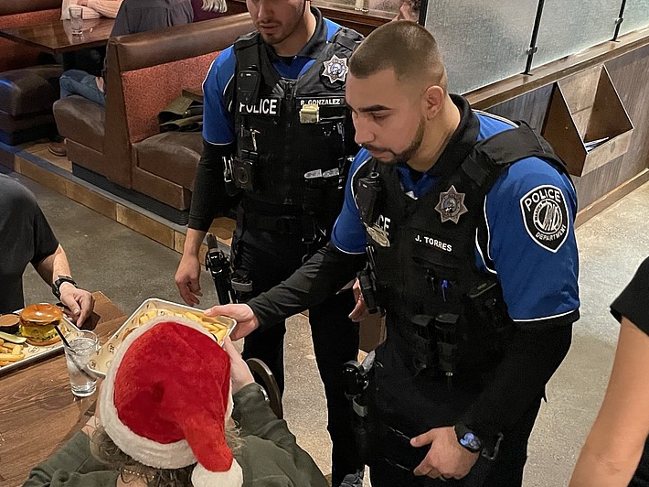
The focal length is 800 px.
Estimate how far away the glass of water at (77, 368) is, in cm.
201.0
